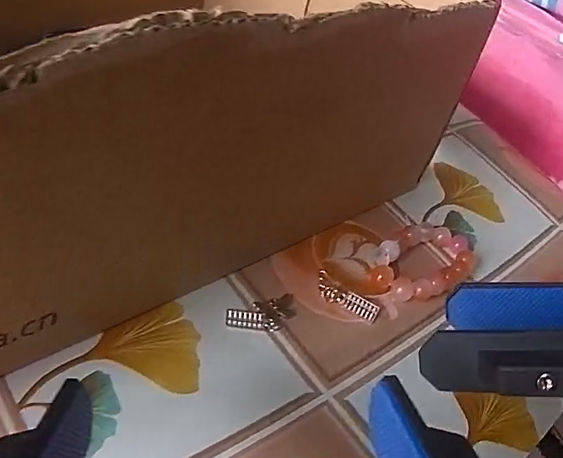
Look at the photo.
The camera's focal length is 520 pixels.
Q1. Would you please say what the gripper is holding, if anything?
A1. Nothing

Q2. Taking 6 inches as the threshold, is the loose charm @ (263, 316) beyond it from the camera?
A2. Yep.

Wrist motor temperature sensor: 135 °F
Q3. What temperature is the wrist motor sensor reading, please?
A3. 135 °F

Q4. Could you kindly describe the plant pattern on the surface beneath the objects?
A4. Yellow and teal fan-shaped leaves

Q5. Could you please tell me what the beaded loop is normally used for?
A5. It is normally worn around the wrist as jewellery.

